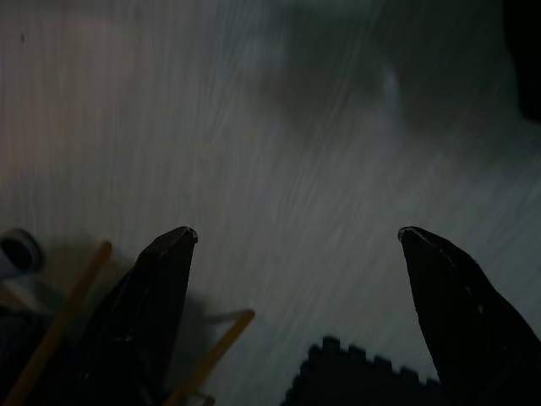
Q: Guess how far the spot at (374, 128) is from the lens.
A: 509 mm
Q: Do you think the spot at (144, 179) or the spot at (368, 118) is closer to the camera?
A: the spot at (368, 118)
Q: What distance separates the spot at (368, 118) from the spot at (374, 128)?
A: 18 mm
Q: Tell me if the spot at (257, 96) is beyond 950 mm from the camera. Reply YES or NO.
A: NO
